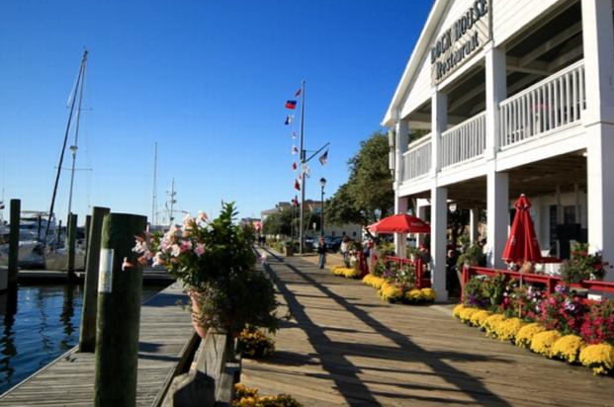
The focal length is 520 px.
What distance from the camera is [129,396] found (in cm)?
381

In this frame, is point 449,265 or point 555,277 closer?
point 555,277

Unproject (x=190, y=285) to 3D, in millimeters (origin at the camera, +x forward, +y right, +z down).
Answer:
(5719, -1203, 881)

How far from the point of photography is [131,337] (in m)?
3.88

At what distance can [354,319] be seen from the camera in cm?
1078

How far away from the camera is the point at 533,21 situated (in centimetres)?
925

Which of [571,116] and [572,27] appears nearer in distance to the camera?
[571,116]

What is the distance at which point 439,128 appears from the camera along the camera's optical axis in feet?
45.1

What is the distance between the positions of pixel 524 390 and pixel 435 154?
8.71 m

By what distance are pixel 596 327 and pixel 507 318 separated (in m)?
2.25

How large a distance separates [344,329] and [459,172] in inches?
200

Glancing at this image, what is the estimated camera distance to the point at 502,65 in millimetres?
10655

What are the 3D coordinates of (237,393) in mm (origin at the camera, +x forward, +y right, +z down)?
(4826, -599, 1734)

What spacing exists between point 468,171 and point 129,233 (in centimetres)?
933

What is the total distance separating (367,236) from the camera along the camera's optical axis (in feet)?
81.1

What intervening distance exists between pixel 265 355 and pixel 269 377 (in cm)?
107

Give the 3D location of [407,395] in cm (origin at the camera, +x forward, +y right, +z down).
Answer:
(576, 117, 219)

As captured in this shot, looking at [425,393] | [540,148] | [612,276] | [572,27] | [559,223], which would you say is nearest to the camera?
[425,393]

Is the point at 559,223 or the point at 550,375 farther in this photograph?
the point at 559,223

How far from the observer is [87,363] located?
362 inches

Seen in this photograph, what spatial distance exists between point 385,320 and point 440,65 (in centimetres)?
697

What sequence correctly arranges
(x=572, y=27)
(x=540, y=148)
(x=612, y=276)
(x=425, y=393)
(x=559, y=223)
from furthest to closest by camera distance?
(x=559, y=223) > (x=572, y=27) > (x=540, y=148) > (x=612, y=276) > (x=425, y=393)

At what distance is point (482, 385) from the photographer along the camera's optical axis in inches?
234
